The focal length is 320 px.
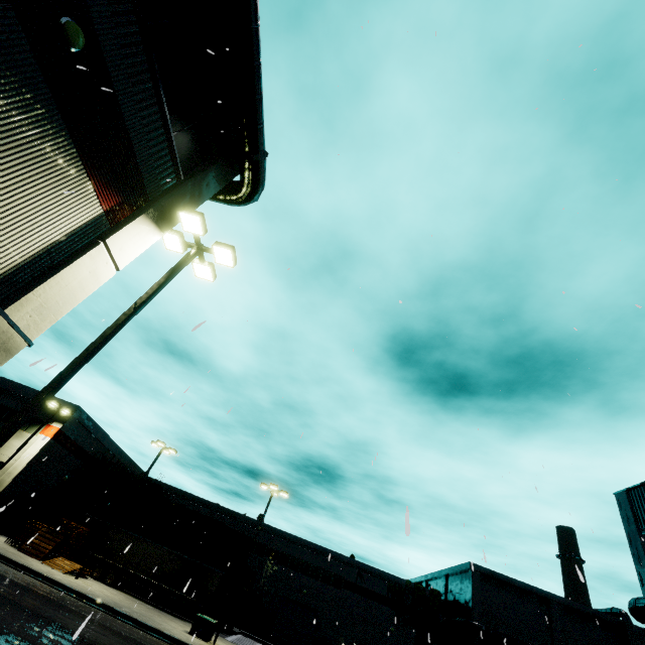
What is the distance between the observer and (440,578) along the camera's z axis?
5416 cm

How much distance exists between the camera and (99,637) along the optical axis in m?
13.3

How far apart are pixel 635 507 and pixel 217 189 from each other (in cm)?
2941

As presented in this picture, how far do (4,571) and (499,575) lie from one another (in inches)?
2099

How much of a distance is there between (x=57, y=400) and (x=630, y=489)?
48.0 meters

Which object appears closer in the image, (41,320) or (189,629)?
(41,320)

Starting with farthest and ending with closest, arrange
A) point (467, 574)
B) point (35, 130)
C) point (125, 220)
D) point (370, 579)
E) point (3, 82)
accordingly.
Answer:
point (467, 574) > point (370, 579) > point (125, 220) > point (35, 130) > point (3, 82)

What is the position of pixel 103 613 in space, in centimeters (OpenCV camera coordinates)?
(-1210, 1604, 1780)

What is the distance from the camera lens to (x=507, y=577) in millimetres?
43812

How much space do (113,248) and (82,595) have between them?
883 inches

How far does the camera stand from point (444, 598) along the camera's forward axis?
49.9 metres

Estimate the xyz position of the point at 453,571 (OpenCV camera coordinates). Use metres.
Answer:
(19.65, 37.56, 48.56)

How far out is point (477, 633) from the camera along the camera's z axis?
40031mm

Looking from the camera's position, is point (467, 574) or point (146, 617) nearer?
point (146, 617)

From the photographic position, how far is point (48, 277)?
21.6 ft

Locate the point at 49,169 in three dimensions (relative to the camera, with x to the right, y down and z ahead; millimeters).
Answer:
(-5257, -2944, 6219)

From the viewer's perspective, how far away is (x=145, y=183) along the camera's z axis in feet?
28.0

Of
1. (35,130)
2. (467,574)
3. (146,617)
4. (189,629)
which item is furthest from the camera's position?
(467,574)

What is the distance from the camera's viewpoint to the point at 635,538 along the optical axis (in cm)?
1916

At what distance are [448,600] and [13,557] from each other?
5585 centimetres

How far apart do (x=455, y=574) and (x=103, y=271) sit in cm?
6304

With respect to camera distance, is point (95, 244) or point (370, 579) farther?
point (370, 579)

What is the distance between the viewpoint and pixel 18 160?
5695 mm
